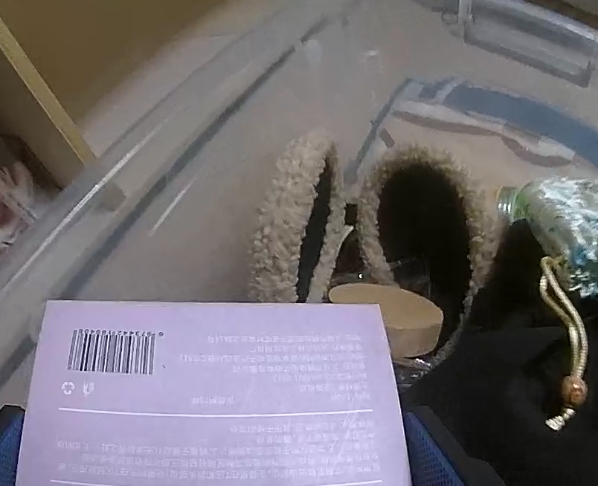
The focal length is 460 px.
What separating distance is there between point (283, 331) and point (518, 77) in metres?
0.25

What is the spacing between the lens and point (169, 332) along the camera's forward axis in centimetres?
11.1

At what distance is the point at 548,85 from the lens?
257mm

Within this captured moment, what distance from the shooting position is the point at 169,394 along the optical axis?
10.0 cm

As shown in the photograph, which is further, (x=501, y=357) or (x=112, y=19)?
(x=112, y=19)

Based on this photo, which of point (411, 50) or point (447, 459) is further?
point (411, 50)

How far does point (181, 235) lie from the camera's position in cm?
20.9

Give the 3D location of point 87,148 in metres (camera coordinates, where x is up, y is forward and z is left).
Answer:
(0.093, 0.392, 0.195)

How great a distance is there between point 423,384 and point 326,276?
15.4 centimetres

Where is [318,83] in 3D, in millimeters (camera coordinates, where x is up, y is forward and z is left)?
(96, 267, -14)

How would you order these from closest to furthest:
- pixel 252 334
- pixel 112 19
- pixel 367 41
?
pixel 252 334
pixel 367 41
pixel 112 19

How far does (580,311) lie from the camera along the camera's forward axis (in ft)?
0.51

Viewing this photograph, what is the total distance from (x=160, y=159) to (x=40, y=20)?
53.5 cm

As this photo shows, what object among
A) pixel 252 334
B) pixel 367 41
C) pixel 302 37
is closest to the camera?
pixel 252 334

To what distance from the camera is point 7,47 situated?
0.971ft

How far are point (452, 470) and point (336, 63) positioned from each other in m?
0.25

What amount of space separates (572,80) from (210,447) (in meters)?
0.29

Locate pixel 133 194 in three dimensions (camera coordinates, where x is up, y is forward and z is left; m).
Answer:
(0.021, 0.179, 0.067)

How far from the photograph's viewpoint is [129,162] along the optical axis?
173mm

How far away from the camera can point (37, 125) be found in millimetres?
377

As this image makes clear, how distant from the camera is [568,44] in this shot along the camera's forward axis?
0.23 meters

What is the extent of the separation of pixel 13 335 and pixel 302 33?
0.21 metres

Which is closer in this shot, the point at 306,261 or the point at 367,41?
the point at 306,261
